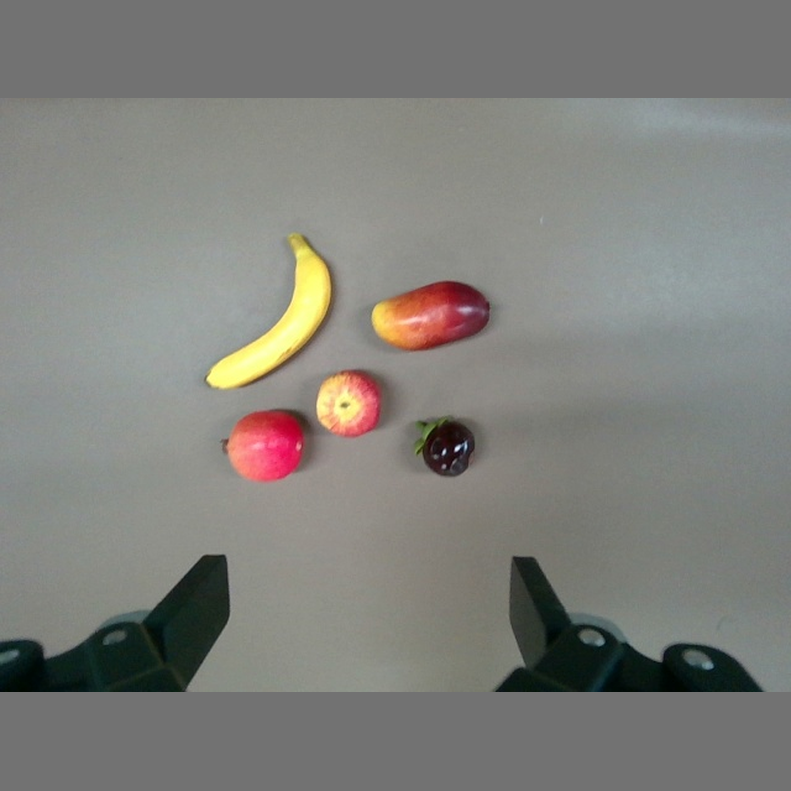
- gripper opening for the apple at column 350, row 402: 6.4cm
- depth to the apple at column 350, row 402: 49.0cm
